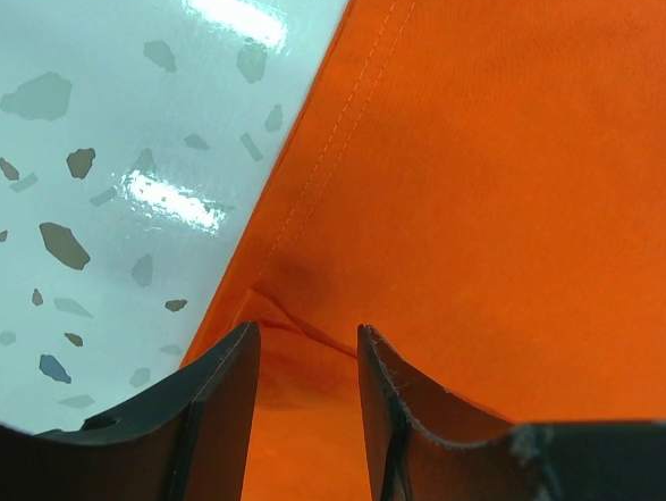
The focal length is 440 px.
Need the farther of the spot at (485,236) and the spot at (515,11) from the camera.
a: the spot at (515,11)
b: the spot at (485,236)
b
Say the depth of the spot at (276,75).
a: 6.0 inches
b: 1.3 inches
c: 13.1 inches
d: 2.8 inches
a
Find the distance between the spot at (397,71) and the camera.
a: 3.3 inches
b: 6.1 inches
b
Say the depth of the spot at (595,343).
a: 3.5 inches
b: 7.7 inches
b
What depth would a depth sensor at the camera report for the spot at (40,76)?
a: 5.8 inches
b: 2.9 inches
a
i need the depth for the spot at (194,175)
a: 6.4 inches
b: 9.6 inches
a
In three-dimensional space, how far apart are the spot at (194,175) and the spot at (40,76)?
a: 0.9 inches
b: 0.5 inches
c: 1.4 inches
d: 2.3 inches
d
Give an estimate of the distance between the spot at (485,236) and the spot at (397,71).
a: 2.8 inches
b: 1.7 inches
a
